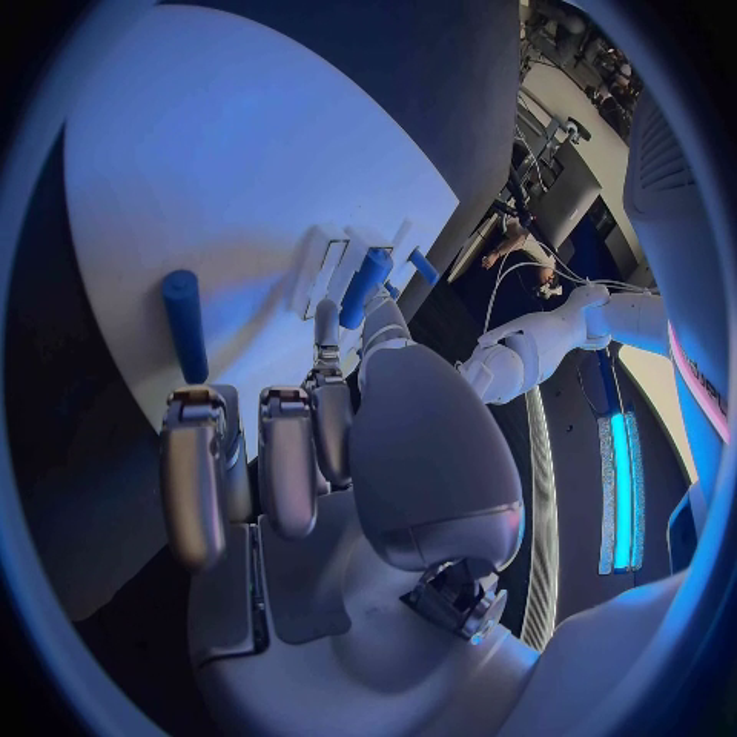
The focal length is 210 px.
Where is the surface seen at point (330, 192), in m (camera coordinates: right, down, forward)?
(-0.017, -0.077, 0.098)

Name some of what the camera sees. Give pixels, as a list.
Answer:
- blue peg (367, 286)

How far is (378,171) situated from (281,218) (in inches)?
2.72

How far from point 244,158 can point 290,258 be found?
58 mm

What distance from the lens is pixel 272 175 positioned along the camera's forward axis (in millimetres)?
67

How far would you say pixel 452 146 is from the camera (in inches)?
5.71

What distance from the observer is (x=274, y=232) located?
8.9 cm

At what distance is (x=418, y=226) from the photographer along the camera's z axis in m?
0.212

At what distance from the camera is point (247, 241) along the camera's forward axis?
8.0 centimetres

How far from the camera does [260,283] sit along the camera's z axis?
0.104 metres

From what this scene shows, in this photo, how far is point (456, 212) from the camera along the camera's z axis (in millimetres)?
300

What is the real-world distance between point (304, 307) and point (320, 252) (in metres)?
0.036

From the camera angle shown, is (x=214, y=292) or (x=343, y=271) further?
(x=343, y=271)

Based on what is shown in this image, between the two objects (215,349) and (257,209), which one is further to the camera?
(215,349)

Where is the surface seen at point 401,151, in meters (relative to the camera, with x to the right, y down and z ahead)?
(0.026, -0.117, 0.109)

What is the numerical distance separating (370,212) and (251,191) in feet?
0.310

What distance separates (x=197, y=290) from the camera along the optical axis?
0.061 metres

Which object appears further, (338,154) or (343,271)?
(343,271)
